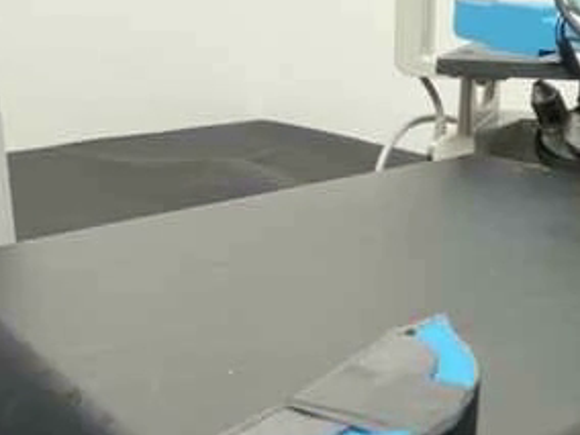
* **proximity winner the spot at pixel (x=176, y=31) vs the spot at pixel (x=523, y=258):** the spot at pixel (x=523, y=258)
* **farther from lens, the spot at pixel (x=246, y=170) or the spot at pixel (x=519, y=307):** the spot at pixel (x=246, y=170)
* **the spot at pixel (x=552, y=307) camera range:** 33.1 centimetres
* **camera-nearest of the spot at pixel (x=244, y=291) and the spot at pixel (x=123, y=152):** the spot at pixel (x=244, y=291)
